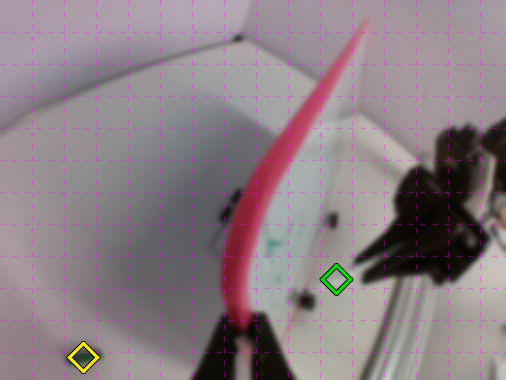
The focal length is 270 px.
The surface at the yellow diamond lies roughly 26.1cm from the fingertips.
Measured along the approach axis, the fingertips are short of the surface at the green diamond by 7.1cm.
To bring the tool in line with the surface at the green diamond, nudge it right.
